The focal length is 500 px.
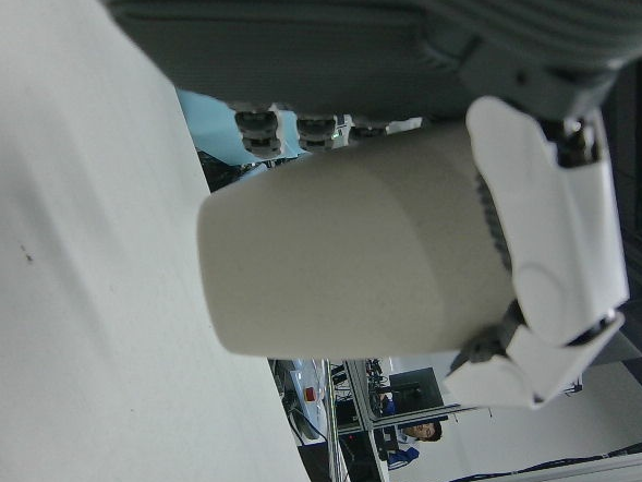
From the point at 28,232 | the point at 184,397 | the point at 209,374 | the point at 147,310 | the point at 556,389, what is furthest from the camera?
the point at 209,374

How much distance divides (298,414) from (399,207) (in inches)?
38.78

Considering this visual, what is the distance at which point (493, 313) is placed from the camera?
0.11 m

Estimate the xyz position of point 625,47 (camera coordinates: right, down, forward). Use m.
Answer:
(0.037, -0.024, 0.062)

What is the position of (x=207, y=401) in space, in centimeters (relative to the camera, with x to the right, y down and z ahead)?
(-9.5, 13.5, 42.2)

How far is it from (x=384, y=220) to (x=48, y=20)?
0.30 metres

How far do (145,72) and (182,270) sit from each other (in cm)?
18.0

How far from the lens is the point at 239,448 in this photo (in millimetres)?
474

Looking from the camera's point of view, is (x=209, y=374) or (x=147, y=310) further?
(x=209, y=374)

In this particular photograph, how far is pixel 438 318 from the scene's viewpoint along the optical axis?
11.3 cm

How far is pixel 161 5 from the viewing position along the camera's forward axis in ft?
0.25

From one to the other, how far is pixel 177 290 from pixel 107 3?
35.4cm

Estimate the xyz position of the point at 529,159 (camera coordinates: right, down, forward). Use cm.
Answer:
(3.2, -1.3, 7.8)

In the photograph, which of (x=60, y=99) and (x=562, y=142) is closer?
(x=562, y=142)

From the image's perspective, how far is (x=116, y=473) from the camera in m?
0.28

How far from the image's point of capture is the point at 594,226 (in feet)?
0.26

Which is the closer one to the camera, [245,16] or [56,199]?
[245,16]

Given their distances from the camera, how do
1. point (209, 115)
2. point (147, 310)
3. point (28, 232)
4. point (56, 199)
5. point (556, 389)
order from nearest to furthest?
point (556, 389), point (28, 232), point (56, 199), point (147, 310), point (209, 115)

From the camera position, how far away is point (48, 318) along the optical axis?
25.0 centimetres

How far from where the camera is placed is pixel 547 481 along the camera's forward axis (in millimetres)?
683

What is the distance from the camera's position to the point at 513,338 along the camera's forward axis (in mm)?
99

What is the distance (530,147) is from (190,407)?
36.6cm
